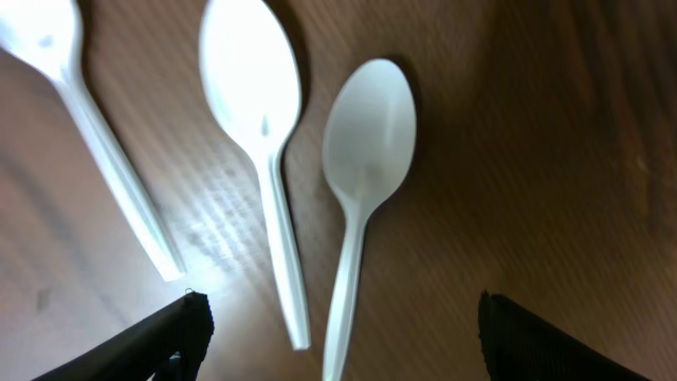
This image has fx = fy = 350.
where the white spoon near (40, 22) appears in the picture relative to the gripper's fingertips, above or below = above
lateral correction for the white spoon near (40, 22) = left
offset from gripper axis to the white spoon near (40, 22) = 4.8 in to the left and 2.9 in up
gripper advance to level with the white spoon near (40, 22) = 3.2 in
